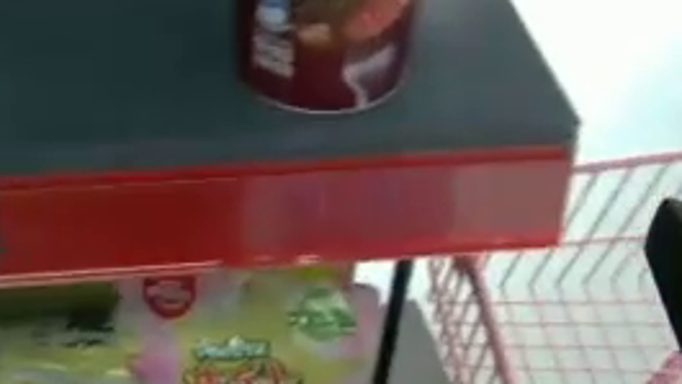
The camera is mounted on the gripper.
Which is the far one, point (191, 251) or point (600, 117)?
Point (600, 117).
What depth does the camera see point (99, 194) at in mm?
~283 millimetres.
Work out how far point (191, 251) is from point (99, 194). In mm, please.
~39 millimetres.
From where this photo was taken, how far away is point (495, 199) in mm?
~318 millimetres.
depth from camera for point (436, 197)
In mm, please.
~312 millimetres.
Straight-line distance, point (431, 143) to point (516, 230) in mm?
~50 millimetres.
